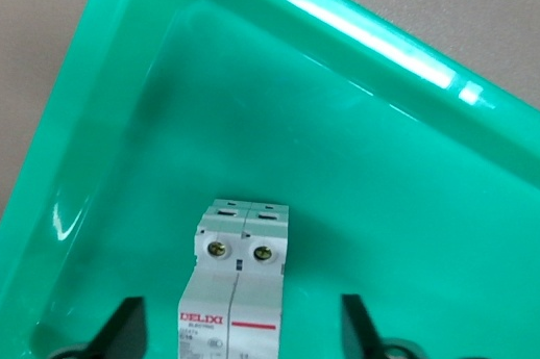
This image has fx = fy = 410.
Euclidean distance, fingertips → the tray @ 402,181, in cm? Number only. 9.2
Euclidean distance, fingertips → the breaker @ 236,317, in cm? Number only. 2.6
